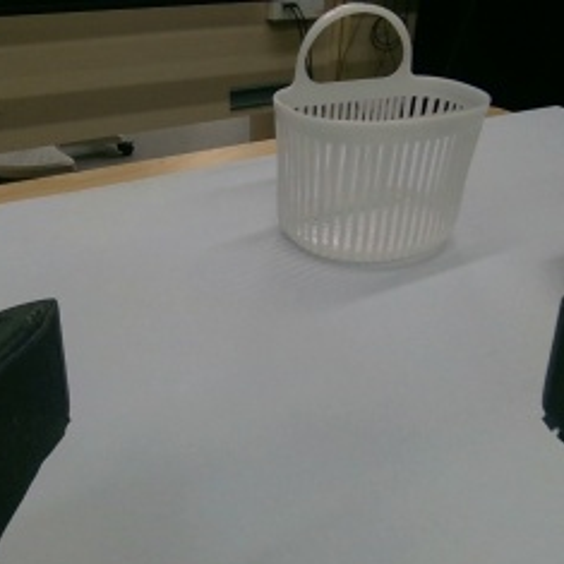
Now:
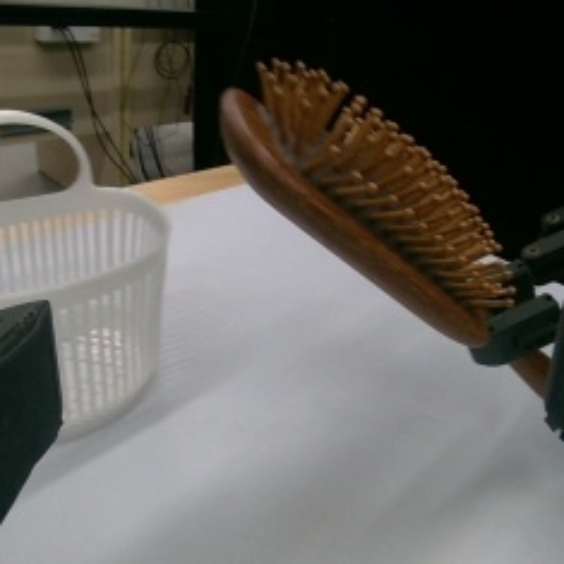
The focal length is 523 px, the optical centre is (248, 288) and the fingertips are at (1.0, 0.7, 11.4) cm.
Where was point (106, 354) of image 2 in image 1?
[413, 215]
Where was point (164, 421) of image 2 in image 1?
[463, 268]
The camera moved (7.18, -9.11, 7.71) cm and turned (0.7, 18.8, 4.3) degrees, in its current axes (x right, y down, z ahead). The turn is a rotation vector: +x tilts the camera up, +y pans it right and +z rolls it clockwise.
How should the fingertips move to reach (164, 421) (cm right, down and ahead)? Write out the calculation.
Same point in image 1: (463, 268)
Lens distortion: small
Corrected for the turn = (463, 268) rotated by (-0.7, -18.8, -4.3) degrees = (279, 267)
Disparity in y = 267 - 421 = -154 px
Pixels from centre = 267 - 288 = -21 px
Depth = (focal length * move down - pixels from centre * move ahead) / disparity = (523 * (-9.11) - (-21) * 7.71) / (-154) = (-4764.53 - (-161.91)) / (-154) = -4602.62 / (-154) = 29.9 cm
Right of the camera = (x - centre x) * depth / focal length = (164 - 248) * 29.9 / 523 = -4.8 cm
Down from the camera = (y - centre y) * depth / focal length = (421 - 288) * 29.9 / 523 = 7.6 cm
Offset = (right, down, depth) - fingertips = (-4.8, 7.6, 29.9) - (1.0, 0.7, 11.4) = (-5.8, 6.9, 18.5) cm
Between the fingers? no
